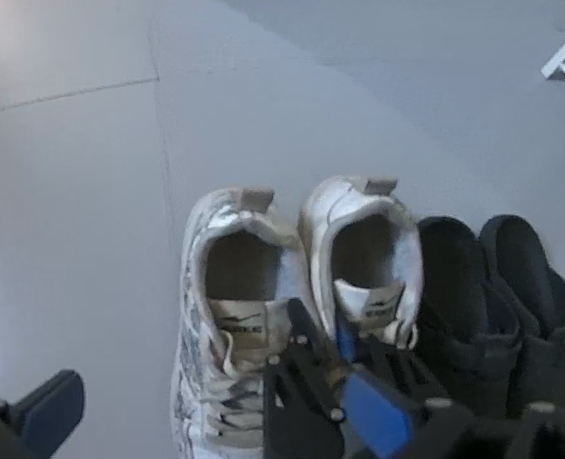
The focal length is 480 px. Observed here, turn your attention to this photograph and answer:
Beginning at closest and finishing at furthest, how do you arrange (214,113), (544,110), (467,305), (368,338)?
(368,338) → (467,305) → (214,113) → (544,110)

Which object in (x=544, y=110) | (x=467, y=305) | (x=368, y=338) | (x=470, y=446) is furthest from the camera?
(x=544, y=110)

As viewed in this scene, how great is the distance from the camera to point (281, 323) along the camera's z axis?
0.335 m

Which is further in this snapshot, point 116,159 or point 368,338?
point 116,159

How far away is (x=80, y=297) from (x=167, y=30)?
1.196 feet

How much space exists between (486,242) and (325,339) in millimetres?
268

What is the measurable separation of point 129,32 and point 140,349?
0.409 metres

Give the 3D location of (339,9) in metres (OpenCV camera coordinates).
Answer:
(0.090, -0.317, 0.627)

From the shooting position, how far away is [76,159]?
497 millimetres

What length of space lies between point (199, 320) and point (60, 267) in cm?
21.1

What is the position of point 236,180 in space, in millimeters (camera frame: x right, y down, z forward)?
(-50, -54, 513)

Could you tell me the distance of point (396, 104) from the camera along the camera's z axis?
1.905 feet

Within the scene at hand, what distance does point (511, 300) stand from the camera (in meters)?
0.446

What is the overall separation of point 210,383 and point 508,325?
11.56 inches

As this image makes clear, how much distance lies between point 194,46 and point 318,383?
1.512 ft

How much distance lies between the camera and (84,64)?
54.3cm

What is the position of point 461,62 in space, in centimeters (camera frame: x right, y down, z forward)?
(26.7, -24.5, 62.8)

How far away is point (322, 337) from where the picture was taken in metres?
0.329

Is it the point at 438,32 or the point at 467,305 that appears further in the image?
the point at 438,32

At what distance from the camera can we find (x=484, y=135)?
588mm

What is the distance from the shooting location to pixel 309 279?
0.353 m

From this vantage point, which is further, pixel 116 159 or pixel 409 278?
pixel 116 159

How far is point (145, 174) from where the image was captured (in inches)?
19.75
